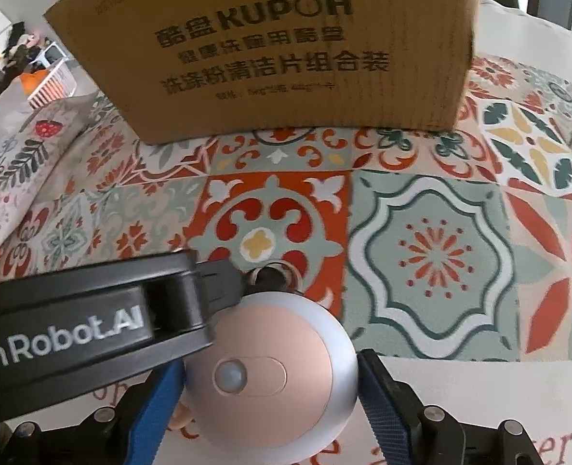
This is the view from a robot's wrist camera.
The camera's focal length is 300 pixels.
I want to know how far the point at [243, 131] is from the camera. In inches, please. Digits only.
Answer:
8.1
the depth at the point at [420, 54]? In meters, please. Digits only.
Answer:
0.122
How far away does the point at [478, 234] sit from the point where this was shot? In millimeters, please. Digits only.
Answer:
133
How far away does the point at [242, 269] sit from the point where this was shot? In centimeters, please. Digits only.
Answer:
15.1
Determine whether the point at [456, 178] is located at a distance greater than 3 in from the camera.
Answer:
yes
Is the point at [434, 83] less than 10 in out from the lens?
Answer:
yes
